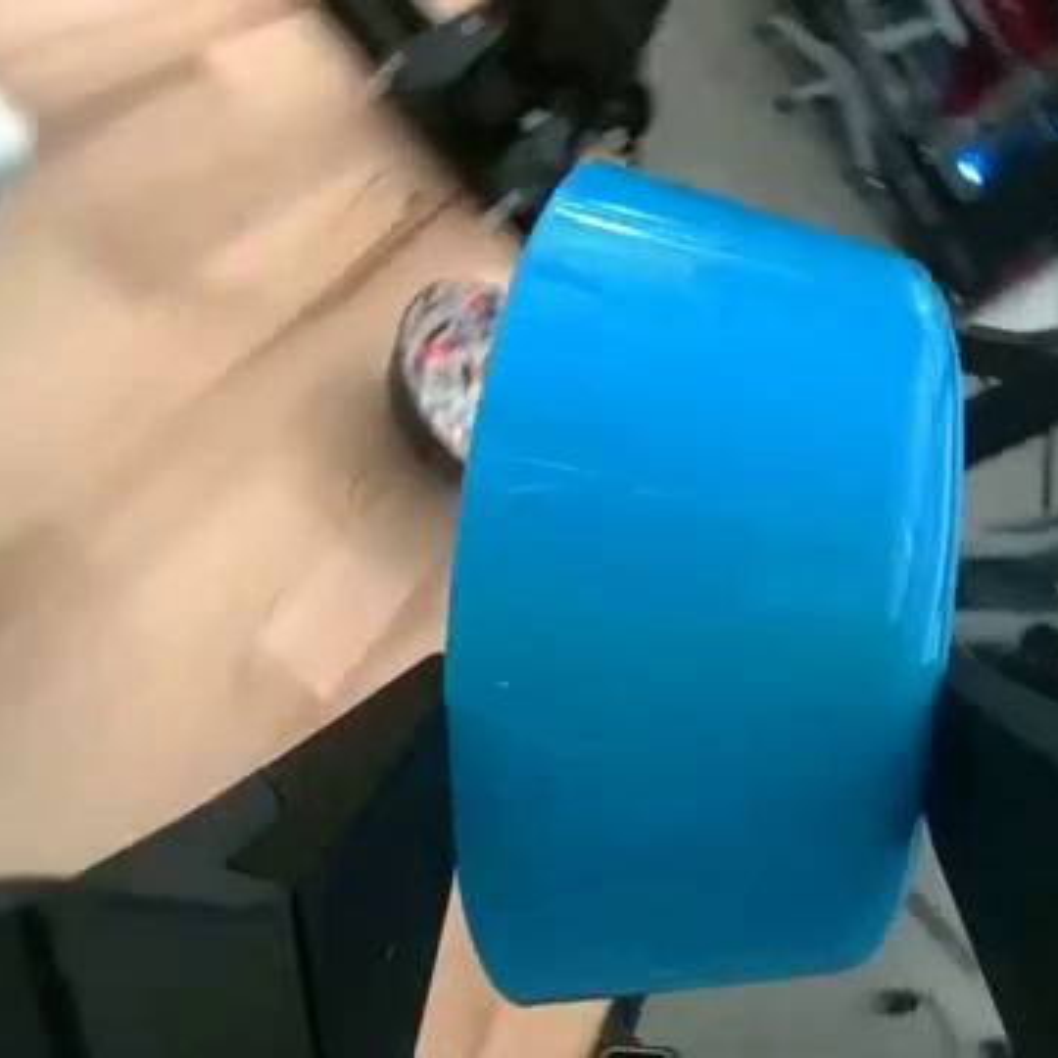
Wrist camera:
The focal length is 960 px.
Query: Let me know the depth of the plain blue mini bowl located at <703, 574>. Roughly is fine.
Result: The plain blue mini bowl located at <703, 574> sits about 9 cm away.
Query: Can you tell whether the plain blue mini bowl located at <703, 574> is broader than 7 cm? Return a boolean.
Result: False
